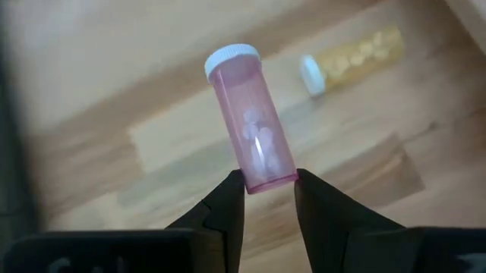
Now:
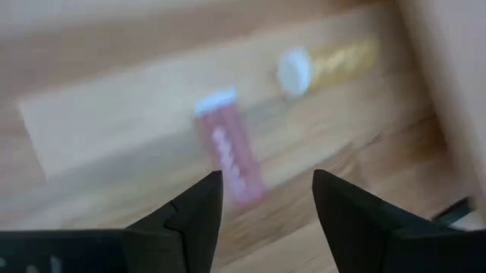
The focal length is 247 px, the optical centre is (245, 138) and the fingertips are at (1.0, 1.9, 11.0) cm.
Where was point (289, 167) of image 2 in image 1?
[324, 162]
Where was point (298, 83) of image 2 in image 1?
[313, 84]
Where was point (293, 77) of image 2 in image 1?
[310, 80]
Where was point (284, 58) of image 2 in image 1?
[301, 64]
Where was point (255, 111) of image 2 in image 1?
[287, 113]
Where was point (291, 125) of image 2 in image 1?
[323, 123]
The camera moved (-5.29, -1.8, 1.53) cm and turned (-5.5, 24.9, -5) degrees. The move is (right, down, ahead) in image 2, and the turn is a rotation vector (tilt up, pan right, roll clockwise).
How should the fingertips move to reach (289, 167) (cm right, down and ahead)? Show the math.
In image 1: (324, 162)
Lens distortion: small
Without the rotation = (324, 162) rotated by (5.5, -24.9, 5) degrees = (213, 139)
Parallax in x = 213 - 289 = -76 px
Pixels from centre = 213 - 245 = -32 px
Depth = (focal length * move right - pixels from centre * move ahead) / parallax = (247 * (-5.29) - (-32) * 1.53) / (-76) = (-1306.63 - (-48.96)) / (-76) = -1257.67 / (-76) = 16.5 cm
Right of the camera = (x - centre x) * depth / focal length = (289 - 245) * 16.5 / 247 = 2.9 cm
Down from the camera = (y - centre y) * depth / focal length = (167 - 138) * 16.5 / 247 = 1.9 cm
From the fingertips = (right, down, depth) - fingertips = (2.9, 1.9, 16.5) - (1.0, 1.9, 11.0) = (1.9, 0.0, 5.5) cm
Would closing now pinch that exact spot? no
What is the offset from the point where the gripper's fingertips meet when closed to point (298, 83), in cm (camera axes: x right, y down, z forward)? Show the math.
In image 1: (313, 84)
Lens distortion: small
Without the rotation = (313, 84) rotated by (5.5, -24.9, 5) degrees = (210, 62)
Parallax in x = 210 - 298 = -88 px
Pixels from centre = 210 - 245 = -35 px
Depth = (focal length * move right - pixels from centre * move ahead) / parallax = (247 * (-5.29) - (-35) * 1.53) / (-88) = (-1306.63 - (-53.55)) / (-88) = -1253.08 / (-88) = 14.2 cm
Right of the camera = (x - centre x) * depth / focal length = (298 - 245) * 14.2 / 247 = 3.0 cm
Down from the camera = (y - centre y) * depth / focal length = (83 - 138) * 14.2 / 247 = -3.2 cm
From the fingertips = (right, down, depth) - fingertips = (3.0, -3.2, 14.2) - (1.0, 1.9, 11.0) = (2.0, -5.1, 3.2) cm
Would closing now pinch that exact spot? no
